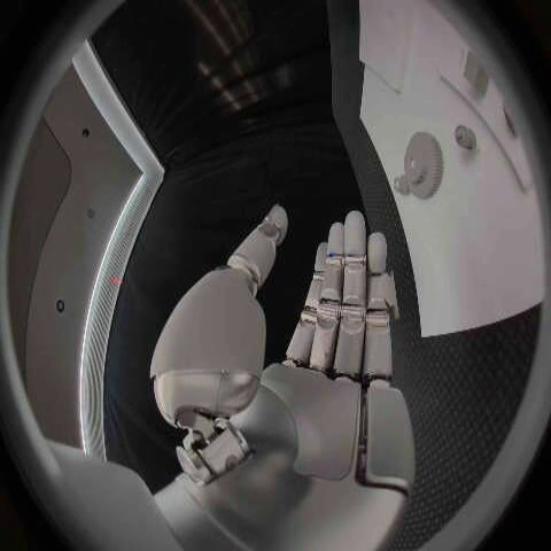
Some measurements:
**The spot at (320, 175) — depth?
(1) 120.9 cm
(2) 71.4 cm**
(2)

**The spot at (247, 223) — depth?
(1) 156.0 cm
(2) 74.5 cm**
(2)

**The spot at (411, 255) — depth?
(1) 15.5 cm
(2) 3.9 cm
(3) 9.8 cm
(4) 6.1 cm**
(1)

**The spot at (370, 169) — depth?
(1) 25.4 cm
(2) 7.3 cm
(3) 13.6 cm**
(1)

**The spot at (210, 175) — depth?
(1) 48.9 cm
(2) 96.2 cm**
(2)

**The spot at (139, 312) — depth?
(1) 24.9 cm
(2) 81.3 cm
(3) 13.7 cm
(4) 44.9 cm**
(2)

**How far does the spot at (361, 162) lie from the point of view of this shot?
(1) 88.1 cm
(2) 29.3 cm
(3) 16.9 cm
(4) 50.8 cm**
(2)

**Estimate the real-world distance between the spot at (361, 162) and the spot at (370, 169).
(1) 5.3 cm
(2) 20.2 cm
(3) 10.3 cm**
(1)

